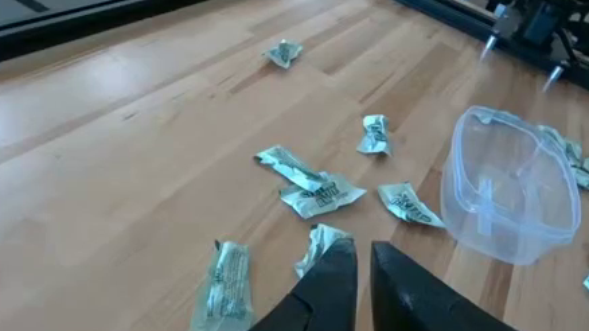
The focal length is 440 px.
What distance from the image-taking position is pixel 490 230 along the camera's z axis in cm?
28.9

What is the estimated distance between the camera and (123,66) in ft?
1.259

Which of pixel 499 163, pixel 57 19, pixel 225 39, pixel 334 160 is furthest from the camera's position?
pixel 225 39

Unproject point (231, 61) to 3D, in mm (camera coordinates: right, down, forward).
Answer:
(-60, -100, 434)

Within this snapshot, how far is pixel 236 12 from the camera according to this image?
520 mm

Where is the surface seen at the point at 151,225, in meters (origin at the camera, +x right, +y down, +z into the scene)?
(-0.085, 0.036, 0.264)

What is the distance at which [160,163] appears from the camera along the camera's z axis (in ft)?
1.005

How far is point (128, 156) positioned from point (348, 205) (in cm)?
15.6

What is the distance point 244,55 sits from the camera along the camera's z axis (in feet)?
1.465

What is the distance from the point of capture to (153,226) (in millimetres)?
264

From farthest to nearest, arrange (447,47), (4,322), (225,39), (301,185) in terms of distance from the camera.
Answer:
(447,47), (225,39), (301,185), (4,322)

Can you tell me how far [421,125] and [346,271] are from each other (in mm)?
366

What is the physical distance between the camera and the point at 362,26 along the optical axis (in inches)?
22.96

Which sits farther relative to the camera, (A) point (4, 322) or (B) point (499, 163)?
(B) point (499, 163)

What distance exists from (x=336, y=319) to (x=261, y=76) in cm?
37.7

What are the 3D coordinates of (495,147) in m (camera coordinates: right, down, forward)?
(0.192, -0.017, 0.404)

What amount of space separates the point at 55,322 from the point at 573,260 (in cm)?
35.2

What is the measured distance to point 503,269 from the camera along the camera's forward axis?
11.80 inches

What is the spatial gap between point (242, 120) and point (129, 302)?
7.10 inches

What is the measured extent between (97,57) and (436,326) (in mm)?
391

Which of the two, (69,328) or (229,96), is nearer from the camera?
(69,328)

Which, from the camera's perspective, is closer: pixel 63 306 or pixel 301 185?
pixel 63 306

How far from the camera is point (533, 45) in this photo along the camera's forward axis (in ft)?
2.085
